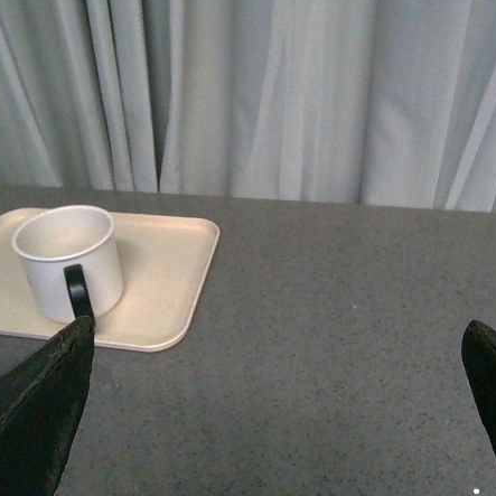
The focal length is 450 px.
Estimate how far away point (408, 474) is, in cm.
31.7
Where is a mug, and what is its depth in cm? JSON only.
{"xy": [78, 260], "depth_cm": 39.8}
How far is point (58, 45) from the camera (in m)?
0.591
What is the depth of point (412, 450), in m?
0.331
